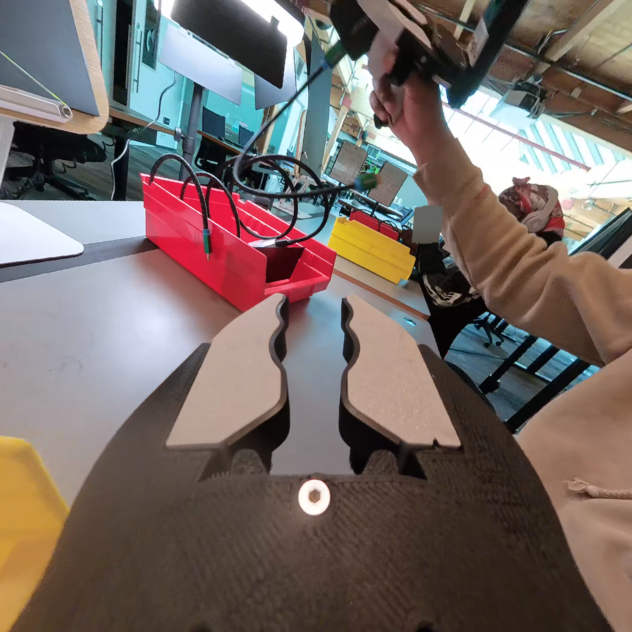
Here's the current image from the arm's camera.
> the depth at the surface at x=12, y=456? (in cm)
9.2
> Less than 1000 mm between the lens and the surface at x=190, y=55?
Yes
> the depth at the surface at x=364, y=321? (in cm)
10.6
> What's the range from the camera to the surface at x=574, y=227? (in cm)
482.6
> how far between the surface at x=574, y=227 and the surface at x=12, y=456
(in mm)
6953
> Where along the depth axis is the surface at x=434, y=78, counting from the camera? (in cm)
32.4
